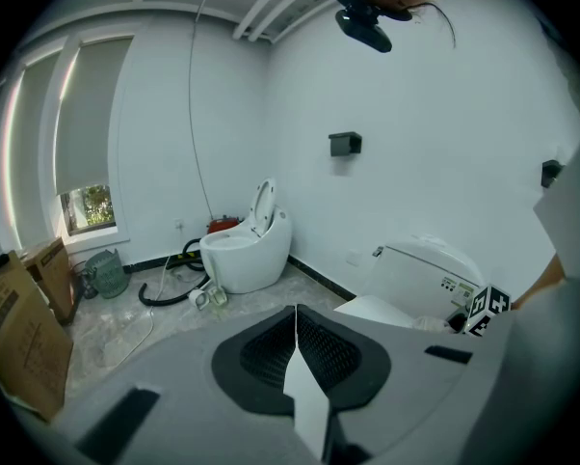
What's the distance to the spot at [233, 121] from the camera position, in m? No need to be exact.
Looking through the camera, the spot at [233, 121] is about 1.20 m away.
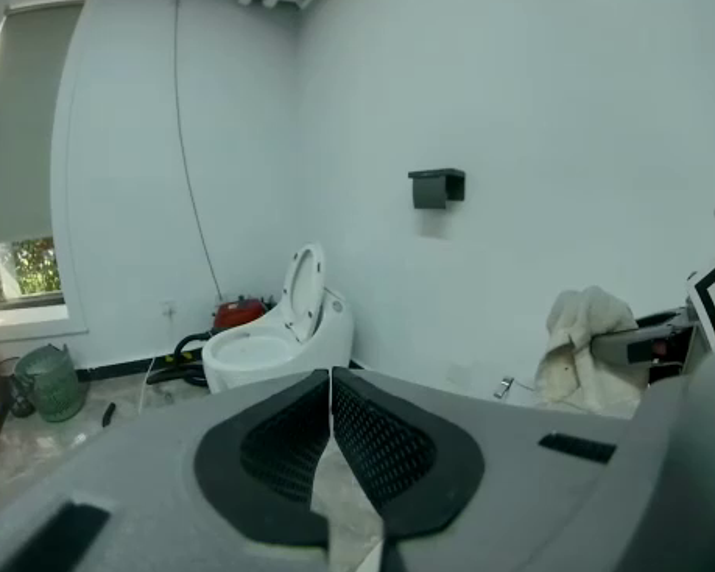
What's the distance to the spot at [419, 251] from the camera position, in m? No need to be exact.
Looking through the camera, the spot at [419, 251] is about 0.94 m away.
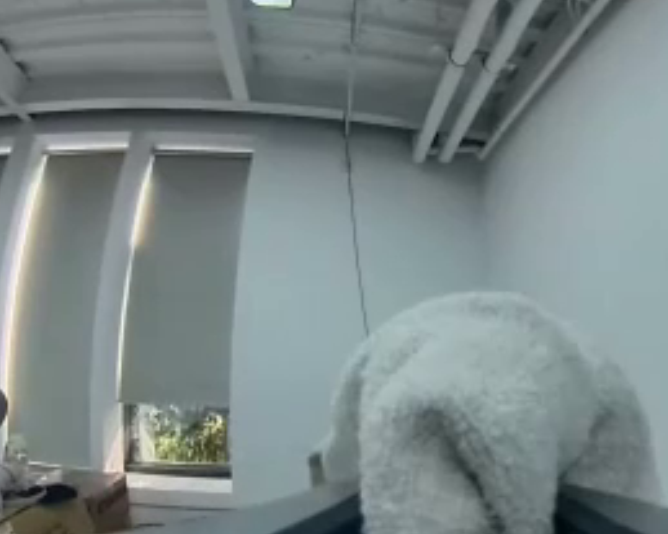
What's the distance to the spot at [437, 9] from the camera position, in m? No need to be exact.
Looking through the camera, the spot at [437, 9] is about 1.76 m away.
